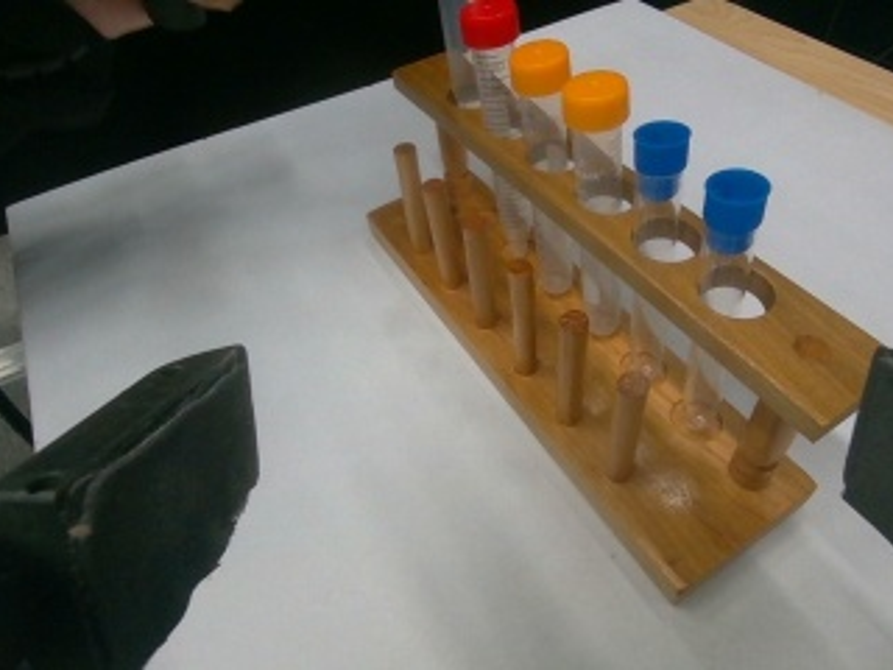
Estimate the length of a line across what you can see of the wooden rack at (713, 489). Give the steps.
True size ≈ 24.6 cm
Edge pixels: (436, 57), (799, 503)
Apparent size = √((799 − 436)² + (503 − 57)²) = 575 px
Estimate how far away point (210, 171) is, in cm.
39.5
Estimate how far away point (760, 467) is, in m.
0.204
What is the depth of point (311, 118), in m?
0.429
